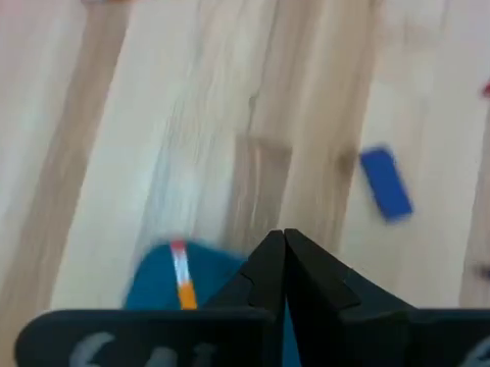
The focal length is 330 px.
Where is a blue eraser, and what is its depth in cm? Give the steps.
Pixel: (378, 162)
Opposite edges: (372, 149), (399, 219)
Size in pixels = sqrt((399 - 372)^2 + (219 - 149)^2) = 75 px
Physical size ≈ 4.9 cm
Distance = focal length * physical size / size in pixels = 330 * 4.9 / 75 = 21.6 cm
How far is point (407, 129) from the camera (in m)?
0.229
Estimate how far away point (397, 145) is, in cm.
22.8
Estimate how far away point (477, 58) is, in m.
0.237
